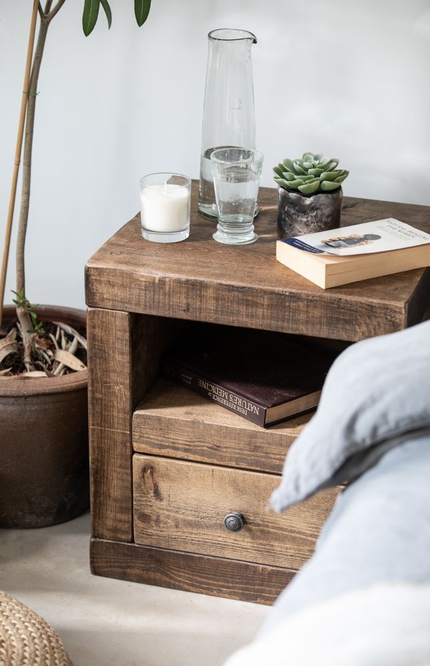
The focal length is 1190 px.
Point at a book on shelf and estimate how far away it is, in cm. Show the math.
Pixel: (250, 373)
Opposite edges: (162, 359), (322, 384)
Size in pixels = sqrt((322 - 162)**2 + (384 - 359)**2) = 162 px
Actual size ~ 23.8 cm
Depth = focal length * actual size / size in pixels = 1190 * 23.8 / 162 = 174.8 cm
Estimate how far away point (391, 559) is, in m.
1.110
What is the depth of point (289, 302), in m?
1.560
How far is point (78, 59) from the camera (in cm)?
200.9
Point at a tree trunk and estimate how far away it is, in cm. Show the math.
Pixel: (27, 192)
Opposite edges: (27, 367), (51, 2)
Size in pixels = sqrt((51 - 27)**2 + (367 - 2)**2) = 366 px
Actual size ~ 57.5 cm
Depth = focal length * actual size / size in pixels = 1190 * 57.5 / 366 = 187.0 cm
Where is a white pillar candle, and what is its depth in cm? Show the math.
Pixel: (165, 208)
Opposite edges: (141, 208), (189, 206)
Size in pixels = sqrt((189 - 141)**2 + (208 - 206)**2) = 48 px
Actual size ~ 6.8 cm
Depth = focal length * actual size / size in pixels = 1190 * 6.8 / 48 = 168.6 cm
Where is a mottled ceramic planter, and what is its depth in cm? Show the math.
Pixel: (307, 212)
Opposite edges: (278, 216), (341, 207)
Size in pixels = sqrt((341 - 278)**2 + (216 - 207)**2) = 64 px
Actual size ~ 8.8 cm
Depth = focal length * actual size / size in pixels = 1190 * 8.8 / 64 = 163.6 cm
